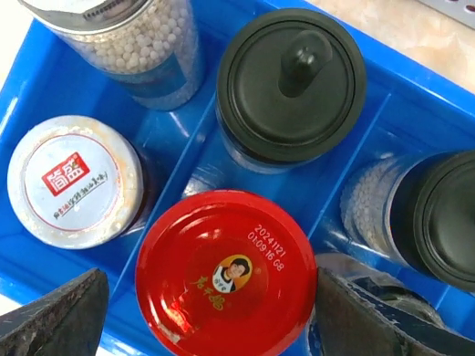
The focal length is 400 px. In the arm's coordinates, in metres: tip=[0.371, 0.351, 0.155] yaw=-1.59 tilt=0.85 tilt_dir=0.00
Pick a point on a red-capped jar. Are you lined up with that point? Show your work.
Red-capped jar: at (227, 271)
Going straight down, the gripper lands at: (210, 276)
Gap right in the image ≈ 0.006 m
Gap up in the image ≈ 0.003 m
Image right, in the arm's axes = (cos(yaw), sin(yaw)) = (cos(-1.59), sin(-1.59)) = (-0.019, -1.000)
Image up, in the arm's axes = (-sin(yaw), cos(yaw)) = (1.000, -0.019)
Move = gap right × image right + gap up × image up = 0.006 × (-0.019, -1.000) + 0.003 × (1.000, -0.019) = (0.003, -0.006) m
Goal = tip + move = (0.371, 0.351) + (0.003, -0.006) = (0.374, 0.345) m
Length of the move = √(0.003² + (-0.006)²) = 0.007 m
Lined up (within 0.02 m)? 0.007 < 0.02, so yes
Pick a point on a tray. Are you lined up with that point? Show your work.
Tray: at (423, 116)
Going straight down, the gripper lands at: (210, 276)
Gap right in the image ≈ 0.114 m
Gap up in the image ≈ 0.077 m
Image right, in the arm's axes = (cos(yaw), sin(yaw)) = (cos(-1.59), sin(-1.59)) = (-0.019, -1.000)
Image up, in the arm's axes = (-sin(yaw), cos(yaw)) = (1.000, -0.019)
Move = gap right × image right + gap up × image up = 0.114 × (-0.019, -1.000) + 0.077 × (1.000, -0.019) = (0.075, -0.115) m
Goal = tip + move = (0.371, 0.351) + (0.075, -0.115) = (0.446, 0.236) m
Length of the move = √(0.075² + (-0.115)²) = 0.137 m
Lined up (within 0.02 m)? 0.137 ≥ 0.02, so no
